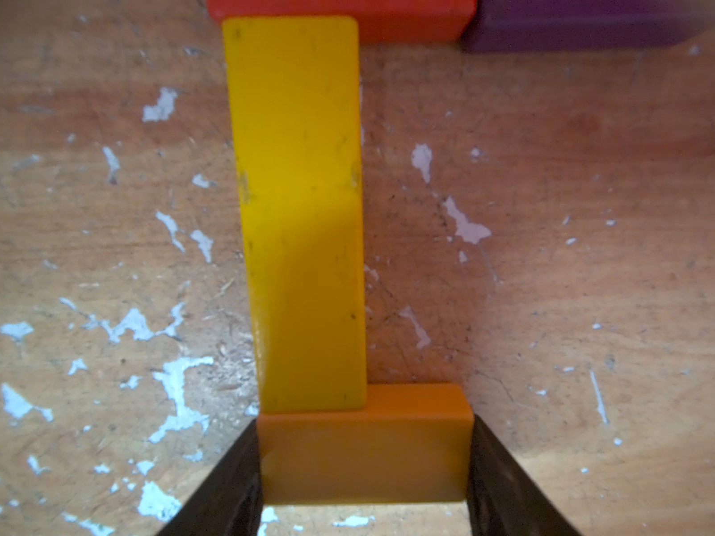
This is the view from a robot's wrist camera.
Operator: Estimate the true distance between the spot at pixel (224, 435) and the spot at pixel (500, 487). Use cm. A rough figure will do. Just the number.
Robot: 8
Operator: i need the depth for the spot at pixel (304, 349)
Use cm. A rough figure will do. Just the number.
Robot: 8
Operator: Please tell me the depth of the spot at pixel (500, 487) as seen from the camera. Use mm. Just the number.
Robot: 70
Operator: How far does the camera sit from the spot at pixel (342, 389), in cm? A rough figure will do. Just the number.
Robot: 8
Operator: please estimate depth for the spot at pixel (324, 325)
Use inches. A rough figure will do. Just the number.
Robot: 3
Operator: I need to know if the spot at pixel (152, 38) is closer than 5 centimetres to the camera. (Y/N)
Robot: N
